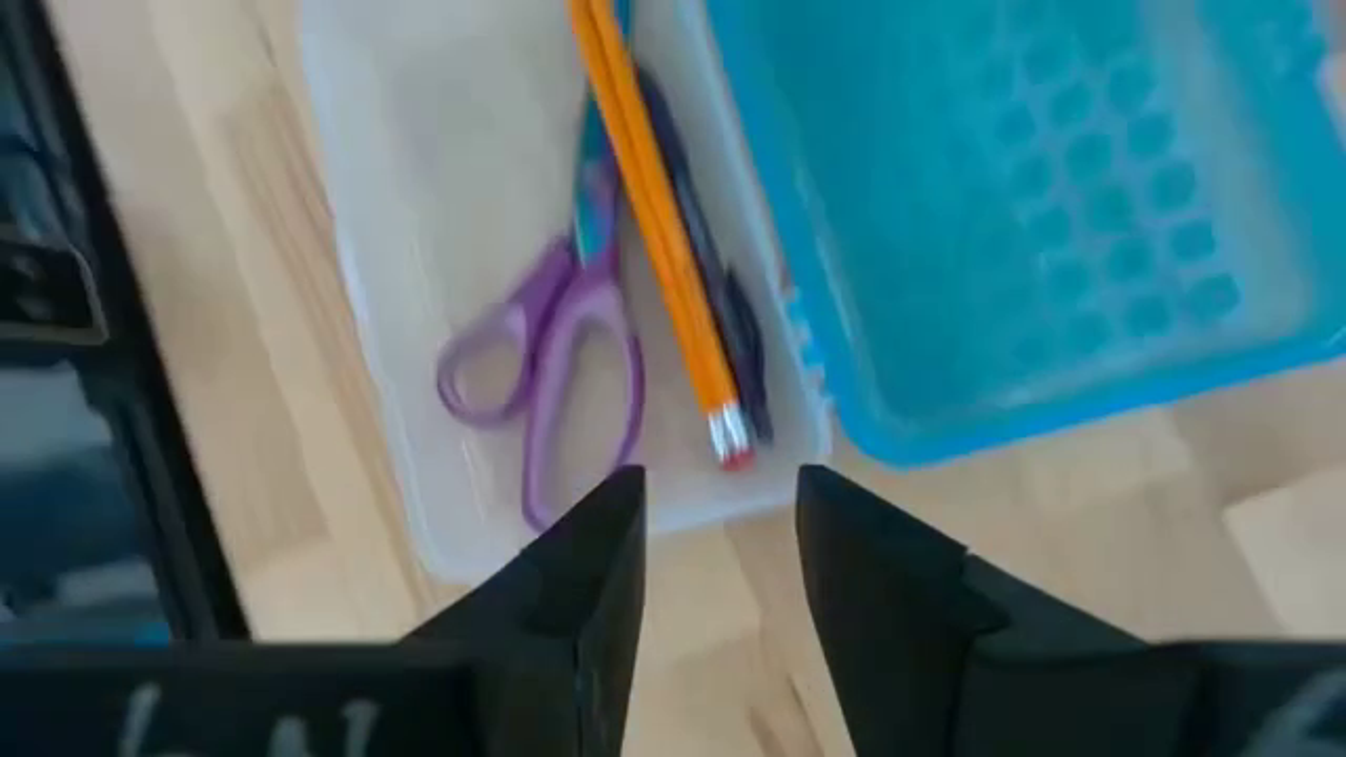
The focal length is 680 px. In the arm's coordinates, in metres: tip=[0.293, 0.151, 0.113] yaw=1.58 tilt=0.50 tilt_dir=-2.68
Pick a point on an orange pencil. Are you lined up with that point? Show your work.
Orange pencil: at (663, 234)
Going straight down, the gripper lands at: (785, 462)
Gap right in the image ≈ -0.036 m
Gap up in the image ≈ 0.074 m
Image right, in the arm's axes = (cos(yaw), sin(yaw)) = (cos(1.58), sin(1.58)) = (-0.009, 1.000)
Image up, in the arm's axes = (-sin(yaw), cos(yaw)) = (-1.000, -0.009)
Move = gap right · image right + gap up · image up = -0.036 · (-0.009, 1.000) + 0.074 · (-1.000, -0.009) = (-0.074, -0.037) m
Goal = tip + move = (0.293, 0.151) + (-0.074, -0.037) = (0.219, 0.114) m
Length of the move = √((-0.074)² + (-0.037)²) = 0.083 m
Lined up (within 0.02 m)? 0.083 ≥ 0.02, so no
